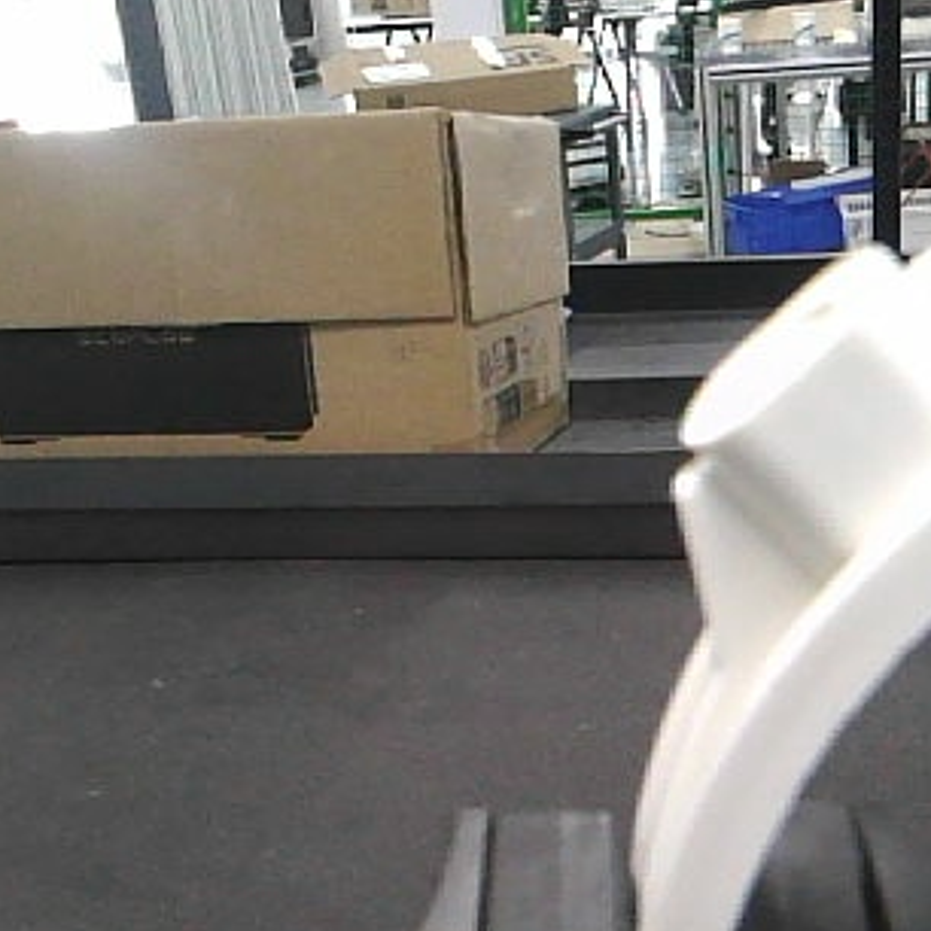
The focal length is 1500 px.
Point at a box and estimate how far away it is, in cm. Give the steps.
Pixel: (299, 281)
Edge pixels: (174, 122), (182, 450)
Span in the image = √((182 - 174)² + (450 - 122)²) = 328 px
True span ≈ 21.4 cm
Depth = focal length · true span / span in the image = 1500 · 21.4 / 328 = 97.9 cm
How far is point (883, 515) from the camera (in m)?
0.082
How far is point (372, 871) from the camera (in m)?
0.680
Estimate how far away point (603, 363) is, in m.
1.535
